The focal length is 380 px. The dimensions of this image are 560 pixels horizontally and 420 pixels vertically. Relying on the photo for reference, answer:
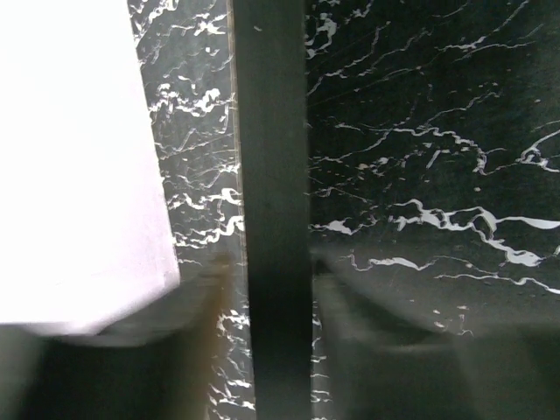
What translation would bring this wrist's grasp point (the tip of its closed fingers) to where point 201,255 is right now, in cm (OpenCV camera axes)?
(-11.6, 5.1, 43.5)

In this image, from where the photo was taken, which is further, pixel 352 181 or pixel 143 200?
pixel 143 200

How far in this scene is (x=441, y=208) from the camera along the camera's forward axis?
309 millimetres

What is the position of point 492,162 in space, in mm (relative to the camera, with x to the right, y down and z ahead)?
(154, -35, 277)

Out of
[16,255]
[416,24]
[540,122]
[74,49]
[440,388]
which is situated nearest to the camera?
[440,388]

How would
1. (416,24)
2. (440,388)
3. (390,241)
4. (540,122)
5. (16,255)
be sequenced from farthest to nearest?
(16,255) → (390,241) → (416,24) → (540,122) → (440,388)

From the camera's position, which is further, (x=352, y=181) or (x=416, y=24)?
(x=352, y=181)

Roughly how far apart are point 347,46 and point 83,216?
17.38 inches

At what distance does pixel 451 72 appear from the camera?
0.936 feet

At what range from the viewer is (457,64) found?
281 mm

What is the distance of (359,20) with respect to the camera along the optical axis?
331 mm

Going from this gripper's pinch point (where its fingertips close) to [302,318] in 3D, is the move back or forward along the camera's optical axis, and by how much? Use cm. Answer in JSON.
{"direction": "back", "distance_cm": 2.4}

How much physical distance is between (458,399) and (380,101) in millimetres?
323

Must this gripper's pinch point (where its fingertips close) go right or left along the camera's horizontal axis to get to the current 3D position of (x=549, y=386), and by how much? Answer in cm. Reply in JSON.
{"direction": "right", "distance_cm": 2.7}

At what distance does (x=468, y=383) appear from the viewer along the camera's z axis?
3.4 cm

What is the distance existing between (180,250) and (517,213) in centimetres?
49.4

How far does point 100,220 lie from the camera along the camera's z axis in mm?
571

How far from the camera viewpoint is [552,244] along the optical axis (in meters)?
0.26

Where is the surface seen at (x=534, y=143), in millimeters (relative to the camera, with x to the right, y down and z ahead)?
(171, -45, 256)

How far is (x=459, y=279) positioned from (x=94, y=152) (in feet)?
1.73

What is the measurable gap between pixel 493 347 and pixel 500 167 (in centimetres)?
28.2

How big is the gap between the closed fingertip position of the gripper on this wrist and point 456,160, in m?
0.21

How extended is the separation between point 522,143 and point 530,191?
0.03 metres

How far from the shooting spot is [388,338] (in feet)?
0.22

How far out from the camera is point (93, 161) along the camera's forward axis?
22.50 inches

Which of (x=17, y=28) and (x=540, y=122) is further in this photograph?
(x=17, y=28)

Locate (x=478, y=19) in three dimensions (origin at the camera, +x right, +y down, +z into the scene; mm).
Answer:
(139, -134, 267)
